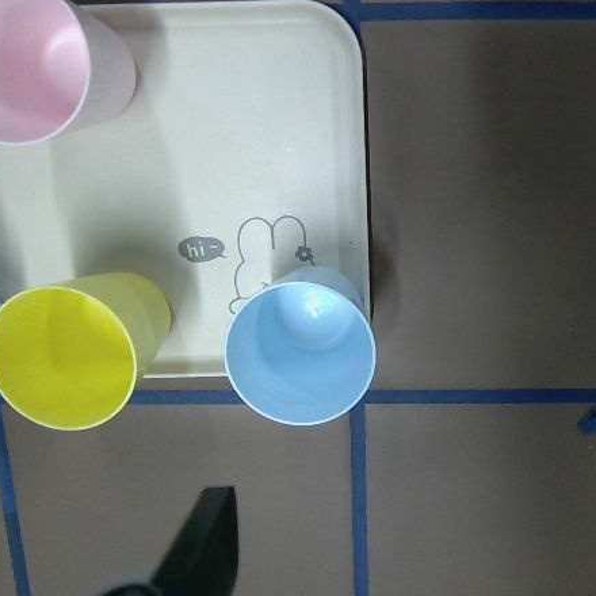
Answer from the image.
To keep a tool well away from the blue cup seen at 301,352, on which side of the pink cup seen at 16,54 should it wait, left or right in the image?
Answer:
Left
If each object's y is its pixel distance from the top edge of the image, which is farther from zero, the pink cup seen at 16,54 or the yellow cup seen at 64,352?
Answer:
The yellow cup
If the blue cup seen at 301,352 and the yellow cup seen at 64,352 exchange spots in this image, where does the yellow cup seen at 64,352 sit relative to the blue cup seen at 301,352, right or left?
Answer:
Right
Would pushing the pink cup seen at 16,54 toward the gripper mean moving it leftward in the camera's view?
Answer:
No
